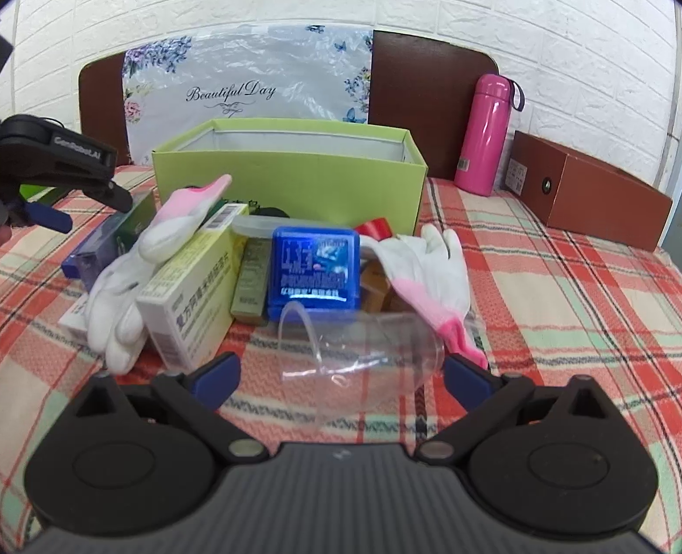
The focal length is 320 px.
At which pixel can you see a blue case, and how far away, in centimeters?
[316, 268], 19.1 centimeters

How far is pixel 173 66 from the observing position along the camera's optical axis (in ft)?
1.45

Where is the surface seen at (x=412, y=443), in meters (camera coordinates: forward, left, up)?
(0.155, -0.038, -0.089)

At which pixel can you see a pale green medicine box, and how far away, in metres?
[196, 290], 0.167 metres

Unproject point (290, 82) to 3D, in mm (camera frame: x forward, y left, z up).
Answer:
(461, 84, 320)

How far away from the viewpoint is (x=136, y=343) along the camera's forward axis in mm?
149

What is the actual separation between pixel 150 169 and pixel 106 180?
1.410 feet

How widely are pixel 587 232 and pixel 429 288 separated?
0.35m

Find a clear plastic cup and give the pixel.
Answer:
[362, 347]

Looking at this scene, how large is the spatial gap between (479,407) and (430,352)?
0.10 metres

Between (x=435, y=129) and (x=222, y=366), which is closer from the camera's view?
(x=222, y=366)

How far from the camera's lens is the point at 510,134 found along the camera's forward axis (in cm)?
48.8

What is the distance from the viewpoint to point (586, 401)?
6.7 cm

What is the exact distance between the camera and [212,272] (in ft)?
0.60

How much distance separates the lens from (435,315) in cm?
17.0

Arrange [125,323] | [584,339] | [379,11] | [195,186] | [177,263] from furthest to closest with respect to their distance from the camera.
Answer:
[379,11] > [195,186] > [584,339] > [177,263] > [125,323]

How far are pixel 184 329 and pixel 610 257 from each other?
51.1cm

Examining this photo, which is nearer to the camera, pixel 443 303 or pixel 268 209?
pixel 443 303

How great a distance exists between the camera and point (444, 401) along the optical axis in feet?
0.59

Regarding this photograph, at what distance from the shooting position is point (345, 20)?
1.354 feet
